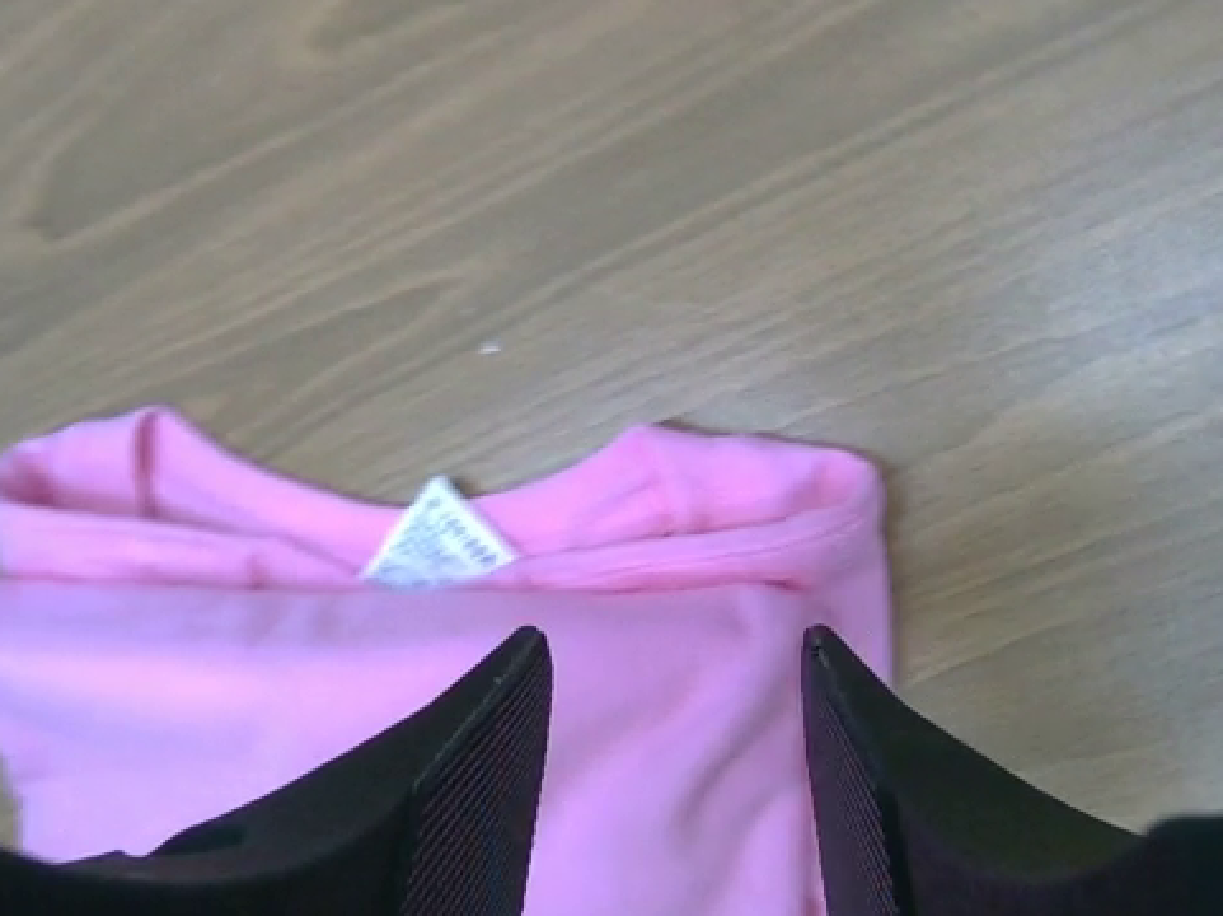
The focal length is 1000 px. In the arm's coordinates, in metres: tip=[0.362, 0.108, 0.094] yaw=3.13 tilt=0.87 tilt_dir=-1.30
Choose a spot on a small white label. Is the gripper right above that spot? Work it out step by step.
Small white label: pixel (441, 540)
Spot straight below the gripper: (761, 606)
Error right in the image ≈ -0.089 m
Error up in the image ≈ 0.011 m
Image right, in the arm's axes = (cos(yaw), sin(yaw)) = (cos(3.13), sin(3.13)) = (-1.000, 0.012)
Image up, in the arm's axes = (-sin(yaw), cos(yaw)) = (-0.012, -1.000)
Move = error right × image right + error up × image up = -0.089 × (-1.000, 0.012) + 0.011 × (-0.012, -1.000) = (0.089, -0.012) m
New position = tip + move = (0.362, 0.108) + (0.089, -0.012) = (0.451, 0.096) m
Distance to move = √(0.089² + (-0.012)²) = 0.090 m
Lined up (within 0.02 m)? 0.090 ≥ 0.02, so no
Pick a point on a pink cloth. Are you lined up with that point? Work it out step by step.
Pink cloth: pixel (176, 642)
Spot straight below the gripper: (761, 606)
Error right in the image ≈ -0.136 m
Error up in the image ≈ -0.011 m
Image right, in the arm's axes = (cos(yaw), sin(yaw)) = (cos(3.13), sin(3.13)) = (-1.000, 0.012)
Image up, in the arm's axes = (-sin(yaw), cos(yaw)) = (-0.012, -1.000)
Move = error right × image right + error up × image up = -0.136 × (-1.000, 0.012) + (-0.011) × (-0.012, -1.000) = (0.136, 0.009) m
New position = tip + move = (0.362, 0.108) + (0.136, 0.009) = (0.498, 0.117) m
Distance to move = √(0.136² + 0.009²) = 0.136 m
Lined up (within 0.02 m)? 0.136 ≥ 0.02, so no
